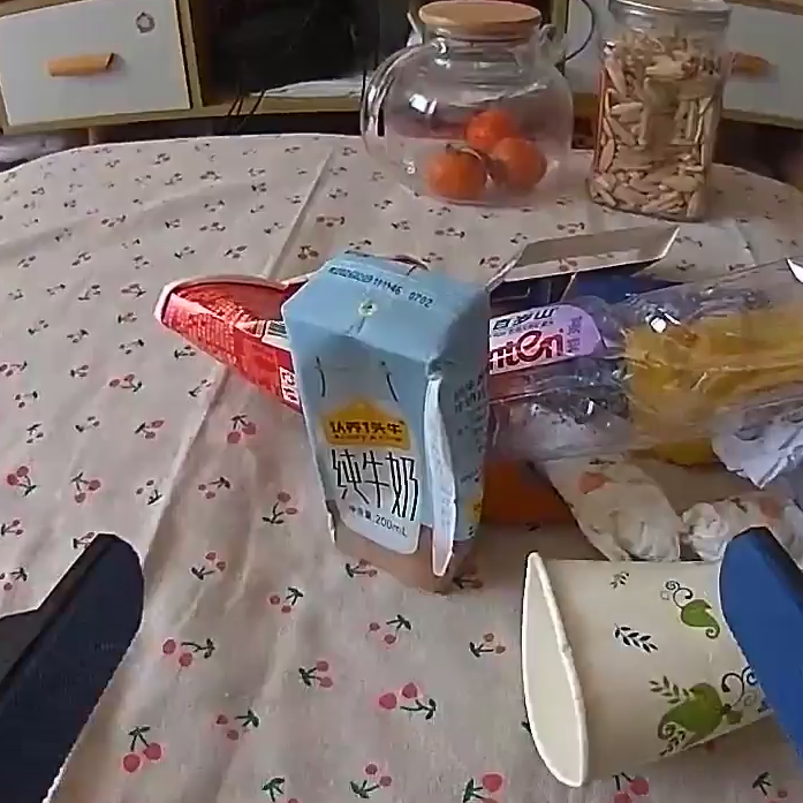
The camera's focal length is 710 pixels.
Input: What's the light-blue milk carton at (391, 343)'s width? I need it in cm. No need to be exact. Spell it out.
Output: six centimetres
